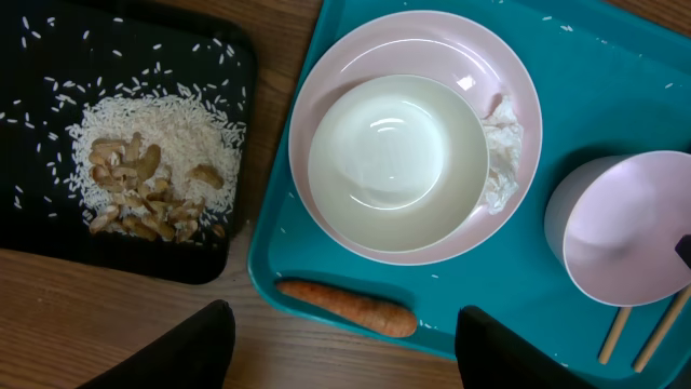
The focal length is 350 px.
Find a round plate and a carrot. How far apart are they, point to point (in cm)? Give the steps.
Round plate: at (433, 44), depth ≈ 25.0 cm
Carrot: at (382, 317), depth ≈ 29.2 cm
Difference across the image ≈ 21.1 cm
Depth difference = 29.2 - 25.0 = 4.2 cm
Straight-line distance = sqrt(difference across the image^2 + depth difference^2) = sqrt(21.1^2 + 4.2^2) = 21.5 cm
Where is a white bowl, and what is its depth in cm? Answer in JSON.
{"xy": [400, 155], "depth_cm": 27.4}
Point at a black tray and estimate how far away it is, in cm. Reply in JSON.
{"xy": [63, 57], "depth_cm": 25.4}
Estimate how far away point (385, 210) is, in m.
0.285
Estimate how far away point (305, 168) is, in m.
0.262
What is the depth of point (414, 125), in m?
0.266
